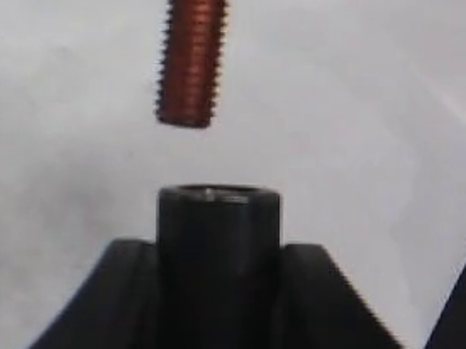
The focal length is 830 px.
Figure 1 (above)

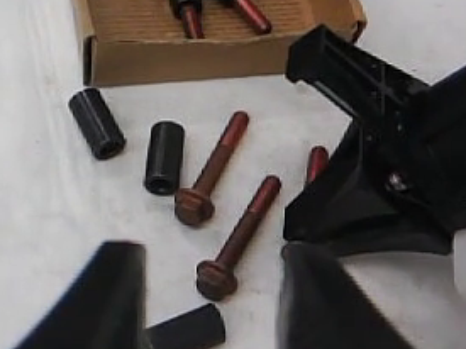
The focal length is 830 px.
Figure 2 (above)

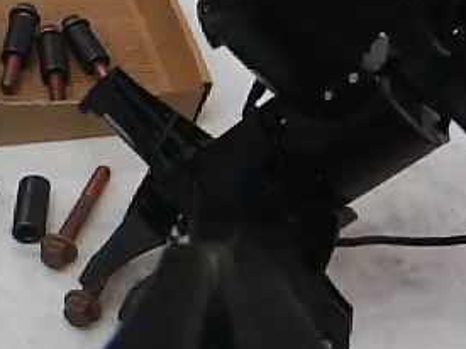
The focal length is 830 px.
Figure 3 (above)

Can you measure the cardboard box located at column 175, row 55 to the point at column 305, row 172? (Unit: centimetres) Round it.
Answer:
Somewhere around 23 centimeters.
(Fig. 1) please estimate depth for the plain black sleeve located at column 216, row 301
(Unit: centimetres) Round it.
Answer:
About 11 centimeters.
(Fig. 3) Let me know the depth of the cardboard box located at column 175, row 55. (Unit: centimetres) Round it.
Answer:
I'd estimate 55 centimeters.
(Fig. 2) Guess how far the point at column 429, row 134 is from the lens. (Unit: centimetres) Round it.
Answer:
Looks like 32 centimeters.
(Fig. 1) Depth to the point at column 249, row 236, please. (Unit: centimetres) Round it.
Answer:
11 centimeters from the camera.
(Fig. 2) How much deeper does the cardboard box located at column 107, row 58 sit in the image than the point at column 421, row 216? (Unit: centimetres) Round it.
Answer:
Roughly 7 centimeters farther from the camera.
